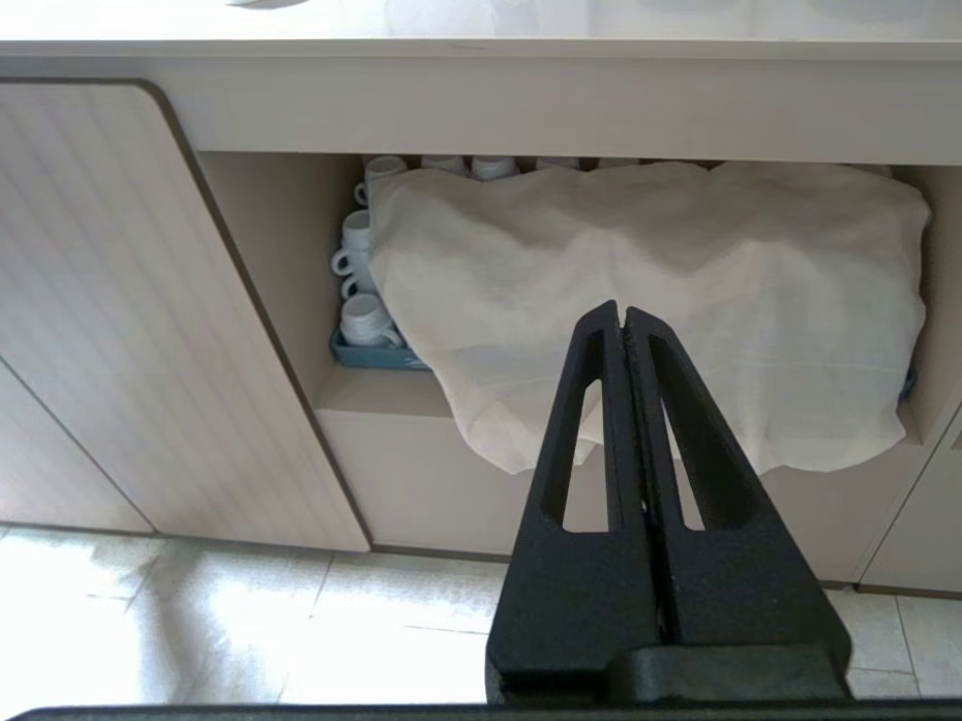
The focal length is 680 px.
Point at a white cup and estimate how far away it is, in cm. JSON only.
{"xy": [367, 321], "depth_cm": 93.3}
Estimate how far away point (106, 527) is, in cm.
121.9
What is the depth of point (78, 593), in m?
1.18
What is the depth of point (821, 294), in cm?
80.5
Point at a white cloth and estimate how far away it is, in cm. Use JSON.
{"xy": [762, 251], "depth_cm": 79.0}
